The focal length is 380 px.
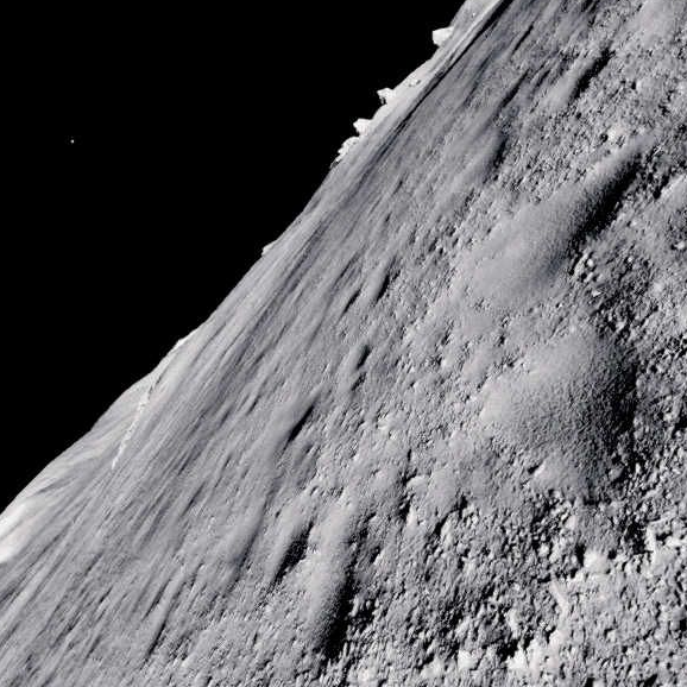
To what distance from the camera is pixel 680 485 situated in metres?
1.64

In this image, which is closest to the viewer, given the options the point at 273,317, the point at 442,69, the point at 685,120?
the point at 685,120

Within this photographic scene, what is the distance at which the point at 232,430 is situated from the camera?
8416 mm

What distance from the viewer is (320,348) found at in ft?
21.6

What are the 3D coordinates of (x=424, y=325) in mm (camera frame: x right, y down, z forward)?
(854, -196, 4070)

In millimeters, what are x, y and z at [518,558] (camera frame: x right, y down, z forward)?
(894, 1100, 1981)

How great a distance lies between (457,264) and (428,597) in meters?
3.18

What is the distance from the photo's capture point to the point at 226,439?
842 centimetres

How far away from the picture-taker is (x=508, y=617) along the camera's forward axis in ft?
6.12

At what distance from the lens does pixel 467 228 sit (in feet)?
14.8

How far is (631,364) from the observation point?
6.85ft

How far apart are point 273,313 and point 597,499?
12.3m

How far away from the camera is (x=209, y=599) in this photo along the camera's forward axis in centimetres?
454

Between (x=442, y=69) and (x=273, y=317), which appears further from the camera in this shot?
(x=442, y=69)

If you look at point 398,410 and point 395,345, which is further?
point 395,345

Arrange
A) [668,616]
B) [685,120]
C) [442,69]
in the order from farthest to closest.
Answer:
[442,69]
[685,120]
[668,616]

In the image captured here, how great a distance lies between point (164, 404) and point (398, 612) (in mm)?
32438

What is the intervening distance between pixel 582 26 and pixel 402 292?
13.9 feet

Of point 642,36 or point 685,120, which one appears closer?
point 685,120

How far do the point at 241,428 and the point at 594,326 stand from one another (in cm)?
686

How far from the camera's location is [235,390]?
10.8 m

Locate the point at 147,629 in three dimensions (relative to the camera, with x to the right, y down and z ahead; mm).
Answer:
(-2966, 4321, 5632)

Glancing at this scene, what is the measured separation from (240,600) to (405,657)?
2.45 meters
